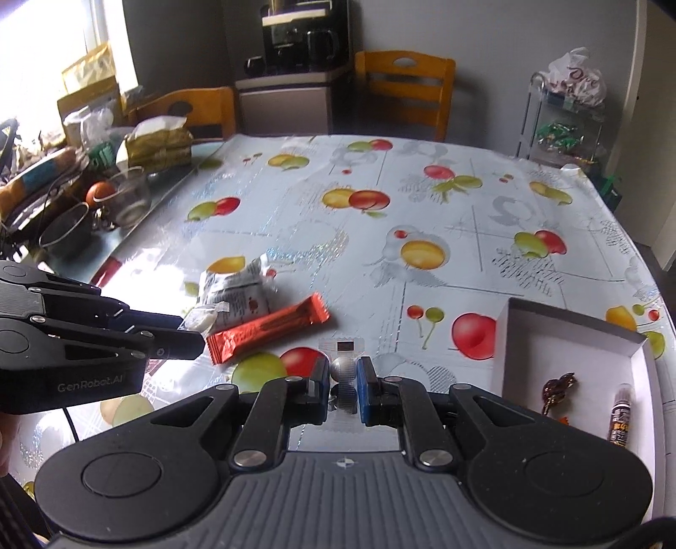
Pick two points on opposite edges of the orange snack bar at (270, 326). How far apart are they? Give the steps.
Real size ≈ 12.4 cm
Edges: (209, 351), (325, 305)
Apparent size = √((325 - 209)² + (351 - 305)²) = 125 px
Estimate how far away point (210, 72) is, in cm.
113.6
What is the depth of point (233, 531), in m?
0.036
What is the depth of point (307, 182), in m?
0.502
